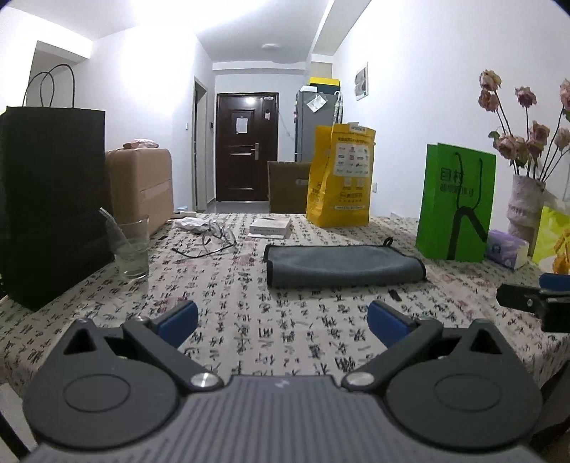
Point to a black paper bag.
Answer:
(49, 199)

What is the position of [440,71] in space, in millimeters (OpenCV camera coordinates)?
(849, -903, 1043)

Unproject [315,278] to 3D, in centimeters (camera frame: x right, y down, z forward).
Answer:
(5.2, 6.6, 42.7)

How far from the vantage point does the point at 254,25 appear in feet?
8.73

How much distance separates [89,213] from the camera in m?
0.41

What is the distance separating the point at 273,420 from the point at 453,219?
629 millimetres

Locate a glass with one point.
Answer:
[131,245]

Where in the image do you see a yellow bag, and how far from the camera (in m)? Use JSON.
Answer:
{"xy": [338, 177], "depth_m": 0.728}

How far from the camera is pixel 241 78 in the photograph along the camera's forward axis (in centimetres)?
433.3

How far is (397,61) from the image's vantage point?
1.49 m

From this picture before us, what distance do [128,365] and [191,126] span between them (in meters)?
3.87

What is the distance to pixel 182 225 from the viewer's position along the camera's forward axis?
72.1 centimetres

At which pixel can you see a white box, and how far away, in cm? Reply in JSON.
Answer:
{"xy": [269, 228], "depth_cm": 69.1}

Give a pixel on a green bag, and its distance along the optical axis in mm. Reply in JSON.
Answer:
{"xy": [455, 199], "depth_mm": 514}

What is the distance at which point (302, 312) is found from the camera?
1.187 ft

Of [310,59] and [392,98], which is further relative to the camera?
[310,59]

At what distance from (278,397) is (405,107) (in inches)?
75.12

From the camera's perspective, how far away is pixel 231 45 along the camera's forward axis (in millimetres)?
3316

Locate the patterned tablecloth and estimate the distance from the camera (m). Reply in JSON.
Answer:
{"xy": [249, 320], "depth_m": 0.339}

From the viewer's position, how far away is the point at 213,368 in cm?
25.0

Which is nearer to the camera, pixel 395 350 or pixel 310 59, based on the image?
pixel 395 350

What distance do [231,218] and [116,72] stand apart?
120.52 inches

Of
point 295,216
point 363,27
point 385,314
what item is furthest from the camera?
point 363,27
